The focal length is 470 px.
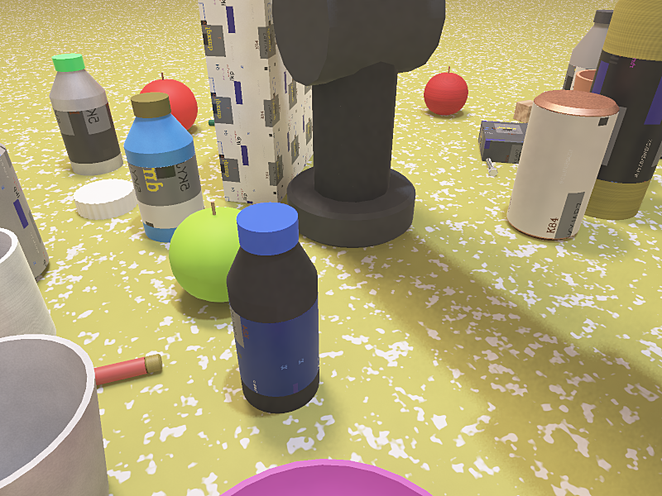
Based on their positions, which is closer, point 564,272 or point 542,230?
point 564,272

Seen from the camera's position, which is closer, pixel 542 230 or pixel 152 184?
pixel 152 184

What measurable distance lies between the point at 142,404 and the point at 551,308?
0.958 ft

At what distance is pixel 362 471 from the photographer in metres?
0.21

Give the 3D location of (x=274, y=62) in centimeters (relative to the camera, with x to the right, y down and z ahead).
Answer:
(-5.2, -16.9, 42.6)

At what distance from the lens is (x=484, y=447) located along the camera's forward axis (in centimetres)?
25.6

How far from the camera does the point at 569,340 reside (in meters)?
0.33

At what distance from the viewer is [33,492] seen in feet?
0.56

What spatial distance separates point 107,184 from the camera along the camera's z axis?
49.2 cm

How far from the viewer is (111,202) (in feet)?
1.51

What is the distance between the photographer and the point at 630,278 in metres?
0.39

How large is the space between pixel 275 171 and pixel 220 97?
0.283 feet

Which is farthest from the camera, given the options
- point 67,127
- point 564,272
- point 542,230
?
point 67,127

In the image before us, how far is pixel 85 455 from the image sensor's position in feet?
0.63

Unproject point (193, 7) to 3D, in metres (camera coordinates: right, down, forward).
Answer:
(-0.587, -1.024, 1.995)

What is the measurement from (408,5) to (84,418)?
0.33m

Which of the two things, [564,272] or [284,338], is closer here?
[284,338]

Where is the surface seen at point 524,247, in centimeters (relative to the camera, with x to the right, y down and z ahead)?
(17.5, 0.0, 42.4)

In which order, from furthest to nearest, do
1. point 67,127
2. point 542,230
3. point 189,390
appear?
point 67,127, point 542,230, point 189,390

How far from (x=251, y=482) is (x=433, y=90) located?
2.116 feet

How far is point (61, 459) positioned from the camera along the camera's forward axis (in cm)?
17.6

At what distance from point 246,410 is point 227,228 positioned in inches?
4.81

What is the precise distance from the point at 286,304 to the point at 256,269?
23 millimetres
